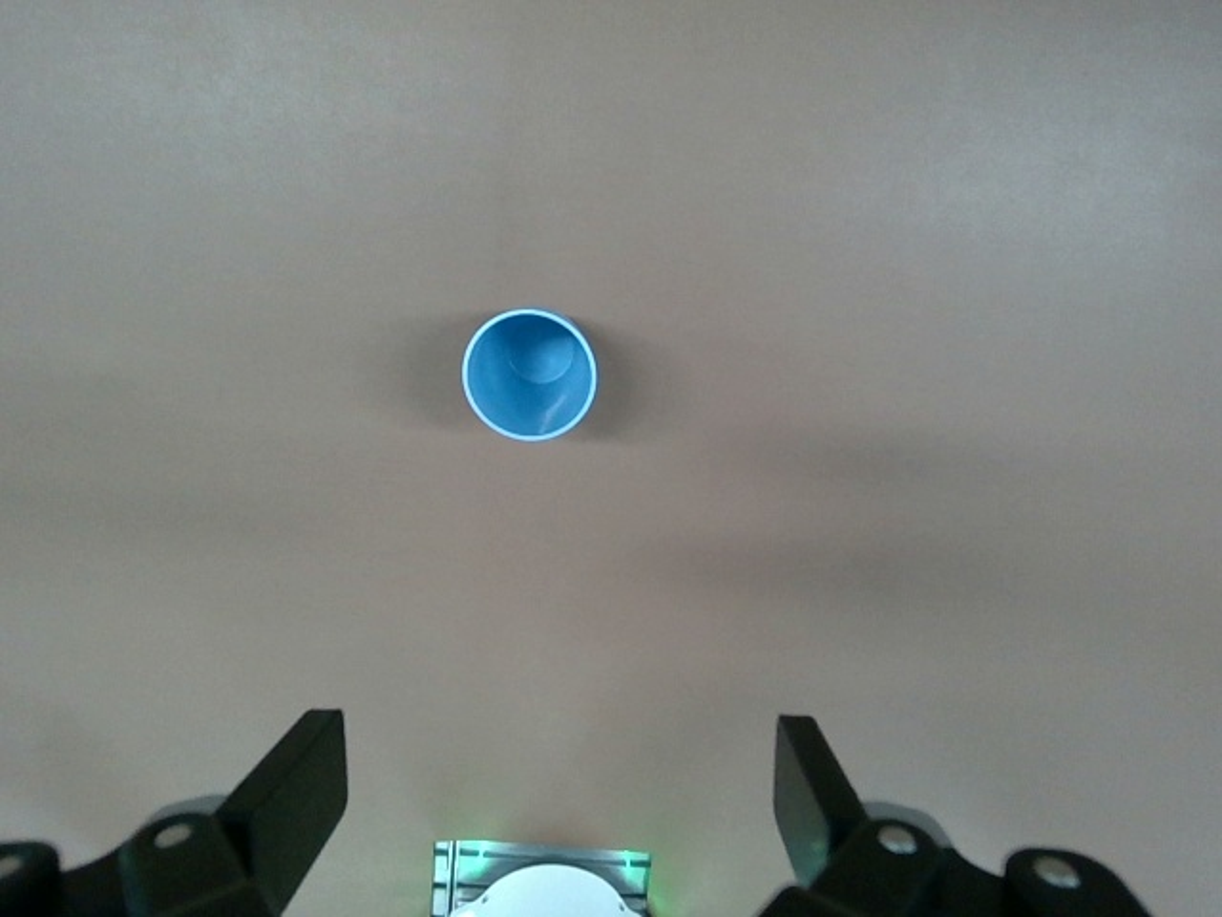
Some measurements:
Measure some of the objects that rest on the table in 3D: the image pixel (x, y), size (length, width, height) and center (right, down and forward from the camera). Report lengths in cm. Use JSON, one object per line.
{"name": "blue cup", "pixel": [529, 373], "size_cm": [8.3, 7.2, 7.6], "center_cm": [-5.3, -5.9, 49.9]}

